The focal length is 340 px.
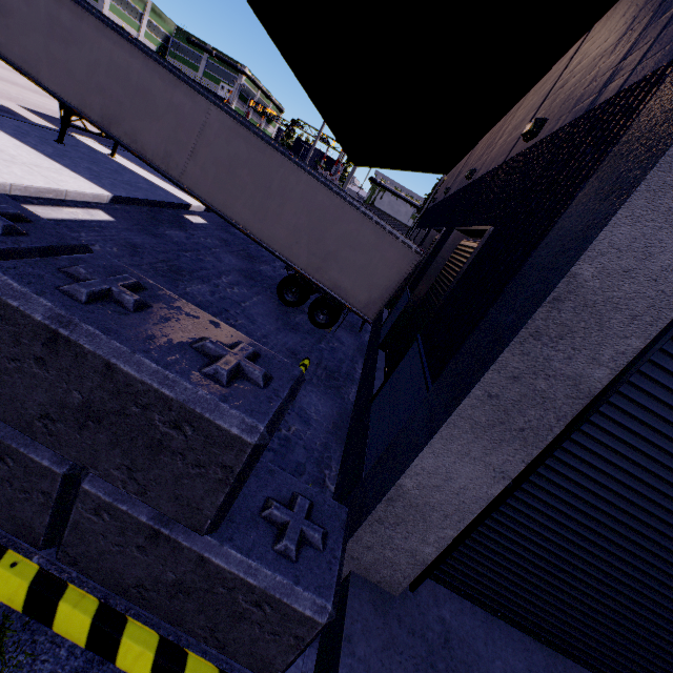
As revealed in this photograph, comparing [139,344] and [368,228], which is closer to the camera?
[139,344]

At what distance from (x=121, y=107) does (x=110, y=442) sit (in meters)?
12.3

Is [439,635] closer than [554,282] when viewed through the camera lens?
No

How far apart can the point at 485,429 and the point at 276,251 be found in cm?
948

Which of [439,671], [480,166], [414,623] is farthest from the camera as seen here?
[480,166]

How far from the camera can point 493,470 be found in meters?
2.61

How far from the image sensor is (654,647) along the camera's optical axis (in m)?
3.33

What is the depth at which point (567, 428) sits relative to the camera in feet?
8.41

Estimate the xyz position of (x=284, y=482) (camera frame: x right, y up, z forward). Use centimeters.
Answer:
(-46, -129, 298)

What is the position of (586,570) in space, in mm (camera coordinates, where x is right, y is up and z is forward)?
(2366, -2216, 3188)

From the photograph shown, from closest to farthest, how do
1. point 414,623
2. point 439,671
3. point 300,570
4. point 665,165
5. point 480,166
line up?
point 665,165 → point 300,570 → point 439,671 → point 414,623 → point 480,166

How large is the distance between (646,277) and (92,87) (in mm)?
14312

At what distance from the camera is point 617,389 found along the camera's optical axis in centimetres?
239

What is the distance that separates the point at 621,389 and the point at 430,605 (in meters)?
2.63

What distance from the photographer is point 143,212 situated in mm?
11016

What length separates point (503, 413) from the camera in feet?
8.05

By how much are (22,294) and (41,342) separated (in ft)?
0.93

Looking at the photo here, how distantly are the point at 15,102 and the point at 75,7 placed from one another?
7130 mm

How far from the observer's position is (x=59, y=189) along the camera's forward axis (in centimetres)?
793

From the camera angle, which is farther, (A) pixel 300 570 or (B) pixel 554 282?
(A) pixel 300 570

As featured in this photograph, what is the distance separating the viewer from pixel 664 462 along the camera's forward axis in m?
2.75

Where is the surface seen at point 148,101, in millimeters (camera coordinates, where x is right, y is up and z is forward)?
(-5617, 7033, 10070)

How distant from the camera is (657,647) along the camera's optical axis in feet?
10.9
